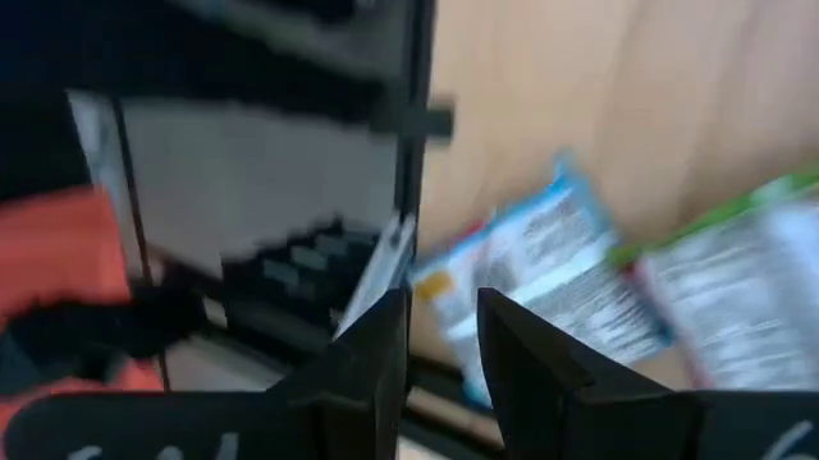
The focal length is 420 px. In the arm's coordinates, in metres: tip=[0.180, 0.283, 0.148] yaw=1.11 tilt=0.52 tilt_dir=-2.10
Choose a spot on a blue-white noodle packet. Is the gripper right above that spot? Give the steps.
Blue-white noodle packet: at (532, 256)
Going straight down, the gripper lands at: (548, 201)
Error right in the image ≈ -0.004 m
Error up in the image ≈ -0.029 m
Image right, in the arm's axes = (cos(yaw), sin(yaw)) = (cos(1.11), sin(1.11)) = (0.445, 0.896)
Image up, in the arm's axes = (-sin(yaw), cos(yaw)) = (-0.896, 0.445)
Move = error right × image right + error up × image up = -0.004 × (0.445, 0.896) + (-0.029) × (-0.896, 0.445) = (0.024, -0.016) m
Target = tip + move = (0.180, 0.283) + (0.024, -0.016) = (0.204, 0.267) m
Distance to move = √(0.024² + (-0.016)²) = 0.029 m
Lined up (within 0.02 m)? 0.029 ≥ 0.02, so no
